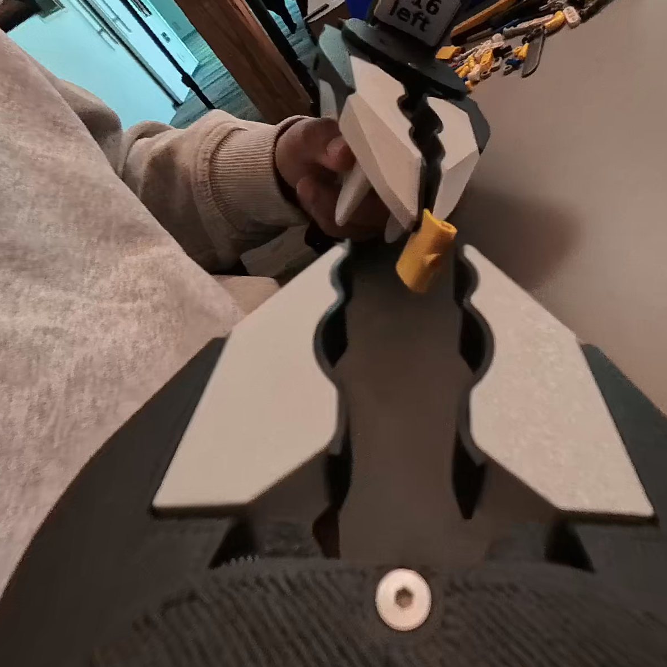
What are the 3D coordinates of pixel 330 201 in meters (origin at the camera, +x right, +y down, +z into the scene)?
(0.001, -0.073, 0.242)

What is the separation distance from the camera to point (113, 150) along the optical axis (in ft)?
1.133

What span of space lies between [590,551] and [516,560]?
0.40 inches

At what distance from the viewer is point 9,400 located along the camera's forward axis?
0.186 metres

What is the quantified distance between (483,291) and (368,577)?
70 millimetres

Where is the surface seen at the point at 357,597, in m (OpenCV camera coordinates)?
(0.004, 0.029, 0.054)

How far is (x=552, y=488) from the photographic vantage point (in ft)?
0.209

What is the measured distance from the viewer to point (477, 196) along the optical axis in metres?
0.258

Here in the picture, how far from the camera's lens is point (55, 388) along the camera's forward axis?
194 millimetres

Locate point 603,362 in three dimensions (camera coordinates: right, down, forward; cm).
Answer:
(5.3, 0.5, 8.1)

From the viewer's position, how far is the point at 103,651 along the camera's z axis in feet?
0.178

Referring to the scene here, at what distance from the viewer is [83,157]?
275mm

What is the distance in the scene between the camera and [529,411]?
0.244 feet

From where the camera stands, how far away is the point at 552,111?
0.261 m

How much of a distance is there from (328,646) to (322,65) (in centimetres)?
19.9
